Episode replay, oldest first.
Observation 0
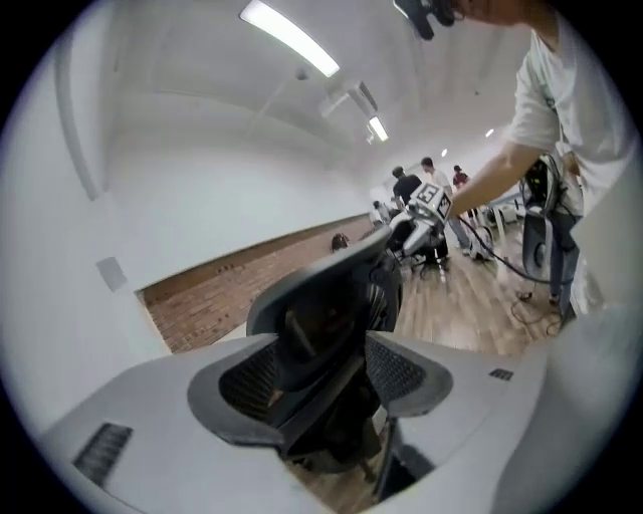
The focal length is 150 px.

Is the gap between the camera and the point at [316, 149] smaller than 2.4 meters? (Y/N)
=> N.
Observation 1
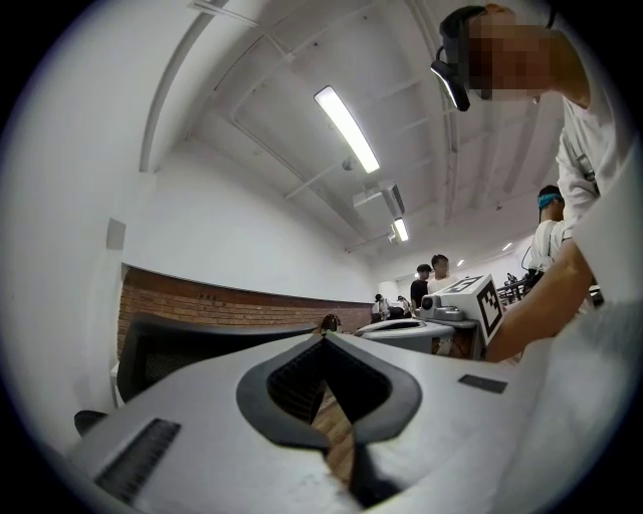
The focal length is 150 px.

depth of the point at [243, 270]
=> Roughly 1.71 meters.
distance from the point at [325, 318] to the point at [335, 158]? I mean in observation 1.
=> Roughly 2.81 meters.
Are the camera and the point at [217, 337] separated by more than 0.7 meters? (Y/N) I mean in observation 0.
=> Y.
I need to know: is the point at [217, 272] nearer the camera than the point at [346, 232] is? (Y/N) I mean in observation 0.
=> Y.
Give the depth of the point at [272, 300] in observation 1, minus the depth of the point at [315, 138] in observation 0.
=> -0.72 meters.
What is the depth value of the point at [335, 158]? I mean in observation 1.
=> Roughly 2.21 meters.
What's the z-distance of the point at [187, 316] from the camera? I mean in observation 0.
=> Roughly 1.04 meters.
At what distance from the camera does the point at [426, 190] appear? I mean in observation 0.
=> Roughly 0.32 meters.
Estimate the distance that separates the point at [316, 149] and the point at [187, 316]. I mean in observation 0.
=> Roughly 3.88 meters.
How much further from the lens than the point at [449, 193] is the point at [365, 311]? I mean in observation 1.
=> Roughly 1.59 meters.
